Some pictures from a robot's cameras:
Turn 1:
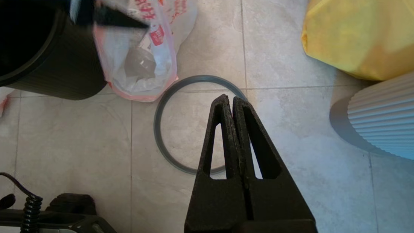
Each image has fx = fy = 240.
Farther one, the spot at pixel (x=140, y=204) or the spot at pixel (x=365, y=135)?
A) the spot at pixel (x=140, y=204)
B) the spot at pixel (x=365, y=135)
A
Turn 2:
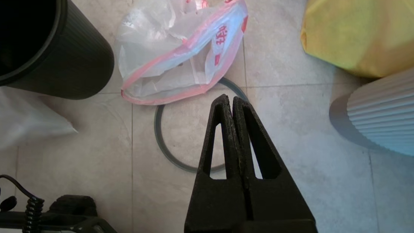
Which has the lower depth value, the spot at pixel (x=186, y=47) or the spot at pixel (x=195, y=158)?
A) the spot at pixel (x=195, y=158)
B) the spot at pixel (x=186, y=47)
B
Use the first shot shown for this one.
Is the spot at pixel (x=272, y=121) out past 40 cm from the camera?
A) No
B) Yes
B
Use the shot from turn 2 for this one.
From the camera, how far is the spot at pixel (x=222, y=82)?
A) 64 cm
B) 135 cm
A
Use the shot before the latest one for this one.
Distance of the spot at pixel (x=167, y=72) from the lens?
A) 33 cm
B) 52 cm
B
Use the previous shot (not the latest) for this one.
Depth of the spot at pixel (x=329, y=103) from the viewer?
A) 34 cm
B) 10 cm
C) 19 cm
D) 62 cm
D
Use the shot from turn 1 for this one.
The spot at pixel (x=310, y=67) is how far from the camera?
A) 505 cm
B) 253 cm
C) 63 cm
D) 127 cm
C
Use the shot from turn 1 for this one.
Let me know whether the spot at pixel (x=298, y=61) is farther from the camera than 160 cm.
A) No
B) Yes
A
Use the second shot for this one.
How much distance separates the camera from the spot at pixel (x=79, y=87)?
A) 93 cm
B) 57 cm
B
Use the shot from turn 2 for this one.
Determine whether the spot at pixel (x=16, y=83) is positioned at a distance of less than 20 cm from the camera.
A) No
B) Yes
A
